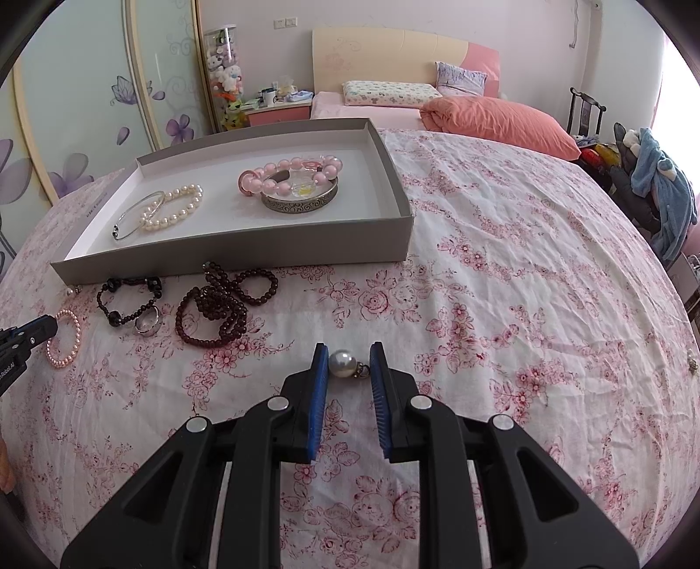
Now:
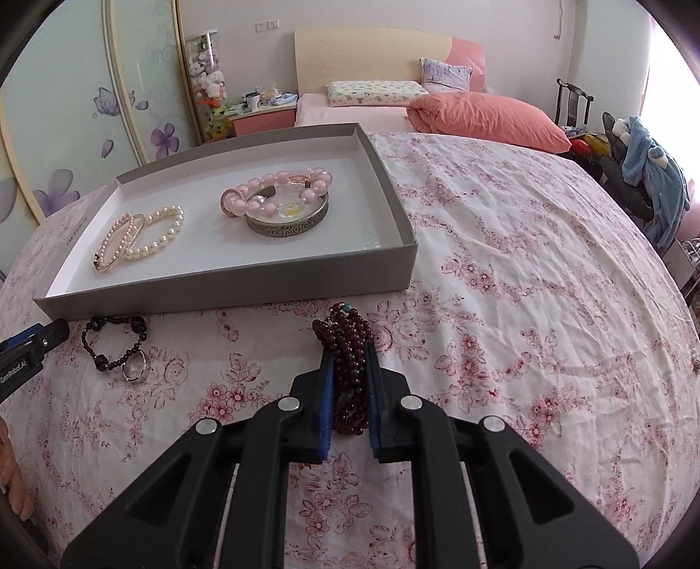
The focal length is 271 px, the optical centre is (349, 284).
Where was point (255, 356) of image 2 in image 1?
[261, 311]
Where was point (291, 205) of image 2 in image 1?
[304, 186]
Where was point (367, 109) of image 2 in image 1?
[381, 109]
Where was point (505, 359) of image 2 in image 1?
[494, 328]
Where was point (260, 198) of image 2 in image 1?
[275, 181]
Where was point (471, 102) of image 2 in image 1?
[483, 106]
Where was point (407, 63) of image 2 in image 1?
[423, 66]
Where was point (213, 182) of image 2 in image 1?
[230, 166]
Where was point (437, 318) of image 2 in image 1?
[430, 287]
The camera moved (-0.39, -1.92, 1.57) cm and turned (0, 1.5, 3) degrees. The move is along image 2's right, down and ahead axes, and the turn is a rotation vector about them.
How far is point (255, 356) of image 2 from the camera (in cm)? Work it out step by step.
In image 1: (261, 311)
Lens distortion: too large to triangulate
Depth by eye: about 13.1 cm
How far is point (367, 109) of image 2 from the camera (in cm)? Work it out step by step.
In image 1: (381, 109)
Lens distortion: too large to triangulate
Depth by eye: about 133.3 cm
